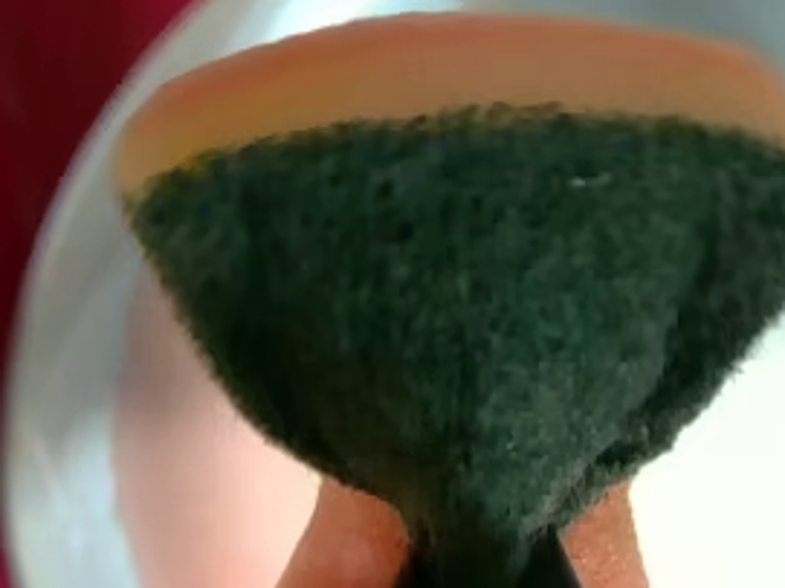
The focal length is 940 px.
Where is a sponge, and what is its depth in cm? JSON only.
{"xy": [482, 215], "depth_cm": 7.3}
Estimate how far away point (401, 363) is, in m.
0.076
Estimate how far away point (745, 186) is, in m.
0.079
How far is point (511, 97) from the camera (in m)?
0.075
